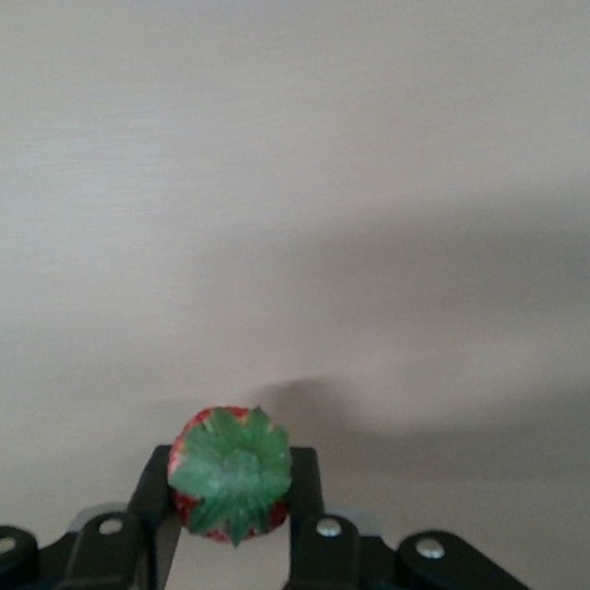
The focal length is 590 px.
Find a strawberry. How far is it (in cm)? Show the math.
Position in the image: (230, 455)
Endpoints: (229, 407), (229, 540)
Size in pixels = 540 - 407 = 133 px
Physical size ≈ 2.8 cm
Depth = focal length · physical size / size in pixels = 590 · 2.8 / 133 = 12.4 cm
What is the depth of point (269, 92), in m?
0.171
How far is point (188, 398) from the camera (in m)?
0.184
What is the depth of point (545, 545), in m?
0.174
